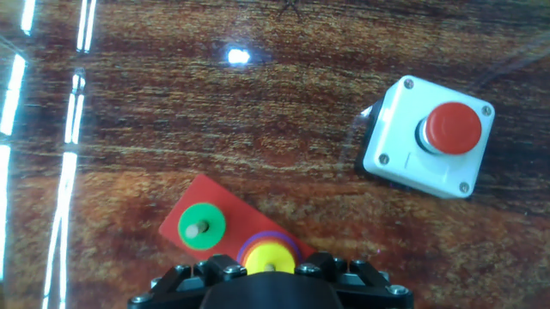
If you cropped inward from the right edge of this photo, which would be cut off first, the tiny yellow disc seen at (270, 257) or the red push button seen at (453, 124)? The red push button
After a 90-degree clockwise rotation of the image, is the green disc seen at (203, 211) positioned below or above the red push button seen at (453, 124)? Above
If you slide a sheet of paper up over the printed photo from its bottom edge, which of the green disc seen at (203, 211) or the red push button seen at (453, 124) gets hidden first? The green disc
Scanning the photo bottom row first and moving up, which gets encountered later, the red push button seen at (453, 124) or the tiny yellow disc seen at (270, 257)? The red push button
